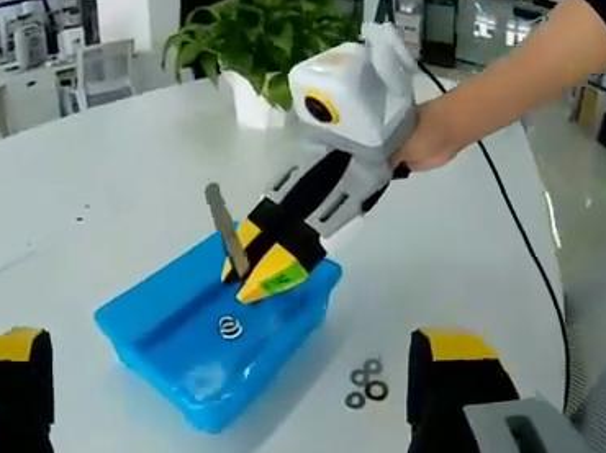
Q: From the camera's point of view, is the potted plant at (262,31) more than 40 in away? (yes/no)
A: No
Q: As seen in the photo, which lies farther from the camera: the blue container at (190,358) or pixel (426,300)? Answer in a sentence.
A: Between the blue container at (190,358) and pixel (426,300), the greater distance from the camera belongs to pixel (426,300).
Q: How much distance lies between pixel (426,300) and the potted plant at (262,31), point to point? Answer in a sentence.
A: A straight line from pixel (426,300) to the potted plant at (262,31) would be 19.5 in long.
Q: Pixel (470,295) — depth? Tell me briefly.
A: The distance from the camera to pixel (470,295) is 13.3 in.
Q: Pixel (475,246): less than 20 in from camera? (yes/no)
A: Yes
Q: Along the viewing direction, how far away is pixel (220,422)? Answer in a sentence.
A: From the viewpoint of this photo, pixel (220,422) is 7.7 in away.
